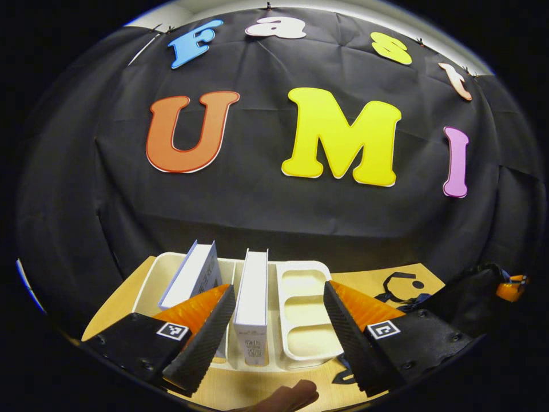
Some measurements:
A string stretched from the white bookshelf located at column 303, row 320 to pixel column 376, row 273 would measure 0.45 metres.
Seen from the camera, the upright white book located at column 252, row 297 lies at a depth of 0.17 metres.
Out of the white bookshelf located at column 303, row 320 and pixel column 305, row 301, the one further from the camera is pixel column 305, row 301.
